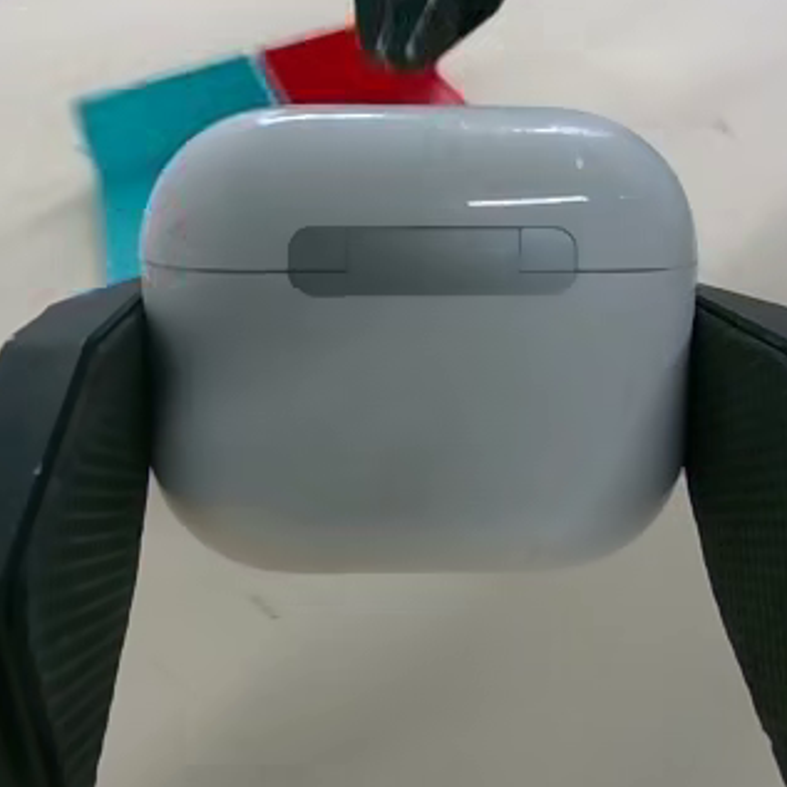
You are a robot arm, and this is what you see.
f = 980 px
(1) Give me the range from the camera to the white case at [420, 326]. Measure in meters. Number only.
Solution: 0.088
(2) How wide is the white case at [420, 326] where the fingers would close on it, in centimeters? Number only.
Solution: 5.0
